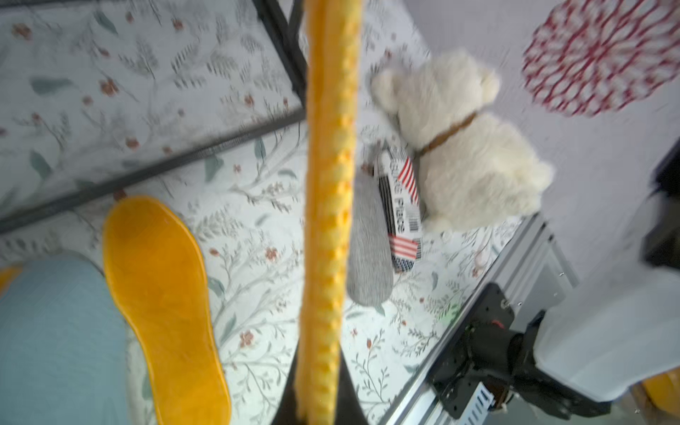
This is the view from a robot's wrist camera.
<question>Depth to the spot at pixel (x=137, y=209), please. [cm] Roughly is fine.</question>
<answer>Looks like 23 cm.</answer>
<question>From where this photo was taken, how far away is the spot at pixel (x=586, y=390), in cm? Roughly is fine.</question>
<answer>The spot at pixel (x=586, y=390) sits about 21 cm away.</answer>
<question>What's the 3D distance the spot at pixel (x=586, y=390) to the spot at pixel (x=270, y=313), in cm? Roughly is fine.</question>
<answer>About 30 cm apart.</answer>
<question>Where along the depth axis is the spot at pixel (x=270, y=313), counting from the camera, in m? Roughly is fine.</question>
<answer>It's 0.27 m away.</answer>
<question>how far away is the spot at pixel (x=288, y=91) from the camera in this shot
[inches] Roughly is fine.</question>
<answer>Approximately 13 in.</answer>
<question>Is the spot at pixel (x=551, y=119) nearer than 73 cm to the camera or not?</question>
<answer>yes</answer>
